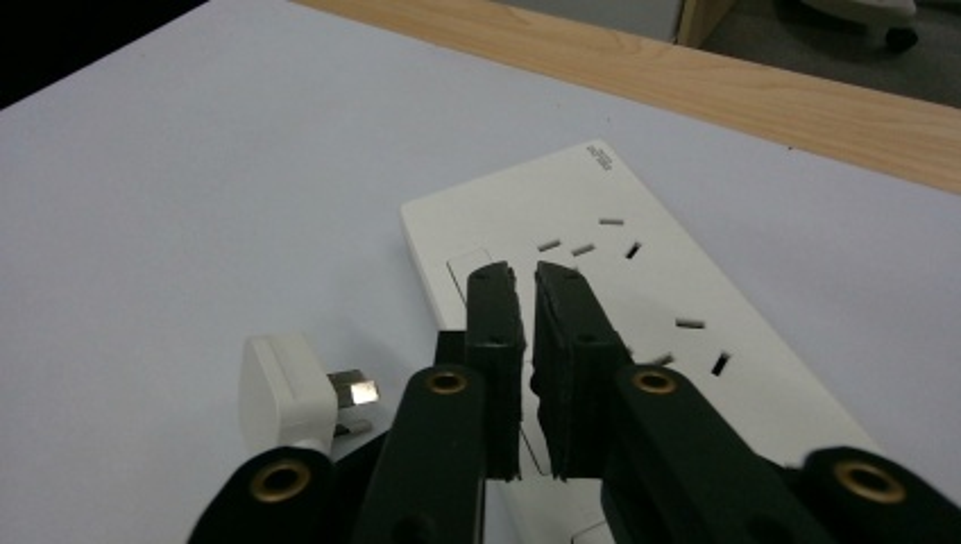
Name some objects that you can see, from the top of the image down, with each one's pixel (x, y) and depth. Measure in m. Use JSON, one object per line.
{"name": "white power socket panel", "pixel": [579, 207], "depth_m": 0.172}
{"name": "white power plug", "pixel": [286, 395], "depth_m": 0.125}

